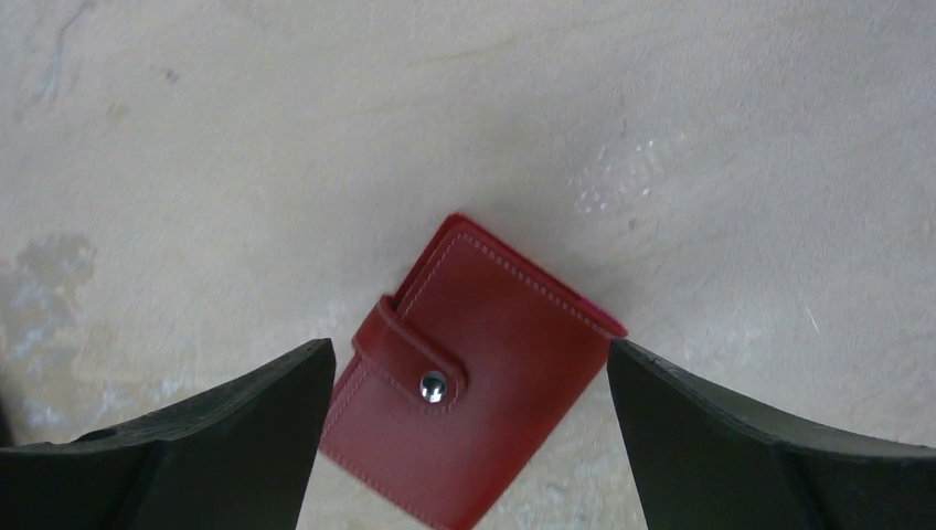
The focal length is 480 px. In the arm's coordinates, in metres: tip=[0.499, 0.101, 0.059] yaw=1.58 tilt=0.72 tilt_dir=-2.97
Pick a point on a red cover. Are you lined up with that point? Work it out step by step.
Red cover: pixel (482, 322)
Spot straight below the gripper: (478, 342)
Gap right in the image ≈ 0.002 m
Gap up in the image ≈ 0.007 m
Image right, in the arm's axes = (cos(yaw), sin(yaw)) = (cos(1.58), sin(1.58)) = (-0.009, 1.000)
Image up, in the arm's axes = (-sin(yaw), cos(yaw)) = (-1.000, -0.009)
Move = gap right × image right + gap up × image up = 0.002 × (-0.009, 1.000) + 0.007 × (-1.000, -0.009) = (-0.007, 0.002) m
Goal = tip + move = (0.499, 0.101) + (-0.007, 0.002) = (0.492, 0.103) m
Length of the move = √((-0.007)² + 0.002²) = 0.007 m
Lined up (within 0.02 m)? 0.007 < 0.02, so yes
